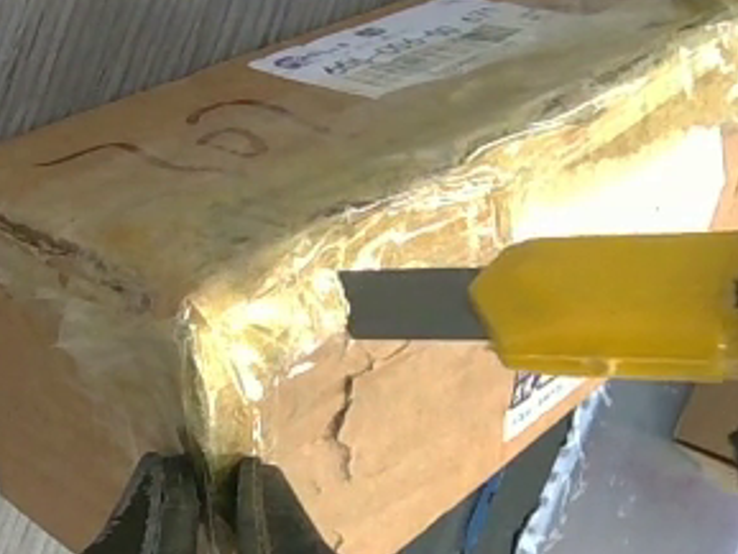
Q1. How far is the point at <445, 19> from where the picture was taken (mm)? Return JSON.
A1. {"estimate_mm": 236}

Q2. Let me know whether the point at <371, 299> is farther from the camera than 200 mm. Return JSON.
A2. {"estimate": false}

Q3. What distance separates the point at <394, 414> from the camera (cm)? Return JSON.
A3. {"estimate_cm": 16.5}

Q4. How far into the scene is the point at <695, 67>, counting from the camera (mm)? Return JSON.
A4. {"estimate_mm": 215}

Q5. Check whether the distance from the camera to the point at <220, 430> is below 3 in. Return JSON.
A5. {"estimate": false}

